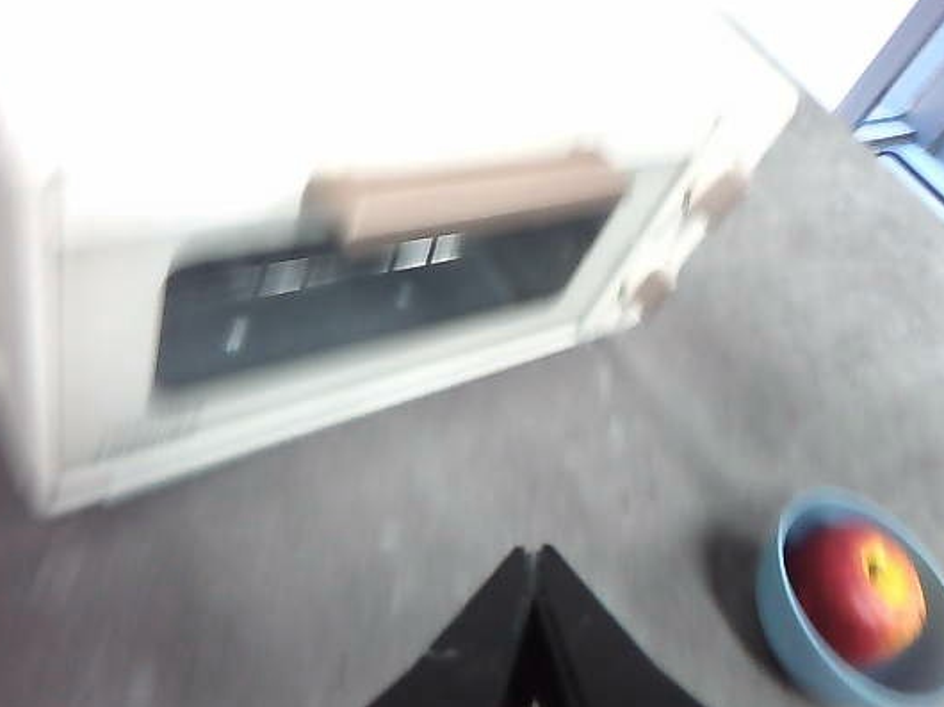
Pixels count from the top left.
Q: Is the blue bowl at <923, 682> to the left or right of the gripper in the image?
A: right
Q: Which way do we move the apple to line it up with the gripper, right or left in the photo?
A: left
